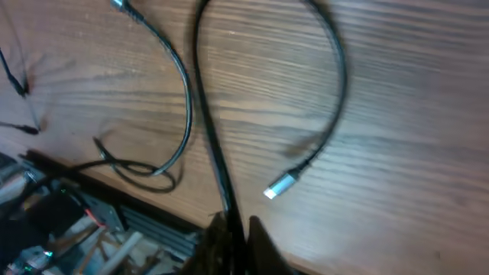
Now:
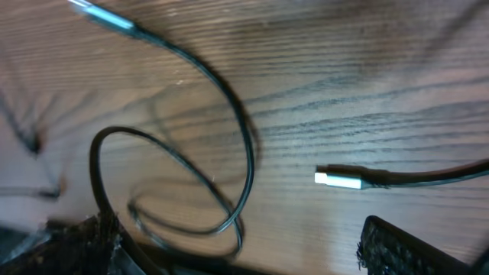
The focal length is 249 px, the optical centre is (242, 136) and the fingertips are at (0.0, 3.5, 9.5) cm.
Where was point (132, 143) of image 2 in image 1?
[98, 104]
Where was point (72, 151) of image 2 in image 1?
[54, 100]
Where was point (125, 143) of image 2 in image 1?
[94, 102]
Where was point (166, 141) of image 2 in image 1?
[121, 109]
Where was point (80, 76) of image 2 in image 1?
[65, 47]
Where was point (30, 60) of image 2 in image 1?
[28, 25]
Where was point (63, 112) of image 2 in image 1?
[49, 69]
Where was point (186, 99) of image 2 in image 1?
[137, 83]
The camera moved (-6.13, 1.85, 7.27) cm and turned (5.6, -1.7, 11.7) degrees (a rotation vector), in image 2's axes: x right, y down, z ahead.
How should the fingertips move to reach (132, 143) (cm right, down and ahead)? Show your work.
In image 1: (98, 104)
Lens distortion: small
With the camera's turn undone = (98, 104) rotated by (-5.6, 1.7, -11.7) degrees = (107, 157)
Shift in x = 107 - 132 = -25 px
Pixels from centre = 107 - 242 = -135 px
Depth = (focal length * move right - pixels from centre * move ahead) / shift = (249 * (-6.13) - (-135) * 7.27) / (-25) = (-1526.37 - (-981.45)) / (-25) = -544.92 / (-25) = 21.8 cm
Right of the camera = (x - centre x) * depth / focal length = (132 - 242) * 21.8 / 249 = -9.6 cm
Down from the camera = (y - centre y) * depth / focal length = (143 - 136) * 21.8 / 249 = 0.6 cm
From the fingertips = (right, down, depth) - fingertips = (-9.6, 0.6, 21.8) - (0.0, 3.5, 9.5) = (-9.6, -2.9, 12.3) cm
Is that point where the fingertips would close? no
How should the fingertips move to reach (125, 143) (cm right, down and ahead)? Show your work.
In image 1: (94, 102)
Lens distortion: small, but the shift is too small to rely on once the turn is undone
Depth: about 21.8 cm
Right of the camera = (x - centre x) * depth / focal length = (125 - 242) * 21.8 / 249 = -10.2 cm
Down from the camera = (y - centre y) * depth / focal length = (143 - 136) * 21.8 / 249 = 0.6 cm
From the fingertips = (right, down, depth) - fingertips = (-10.2, 0.6, 21.8) - (0.0, 3.5, 9.5) = (-10.2, -2.9, 12.3) cm
Is that point where the fingertips would close? no
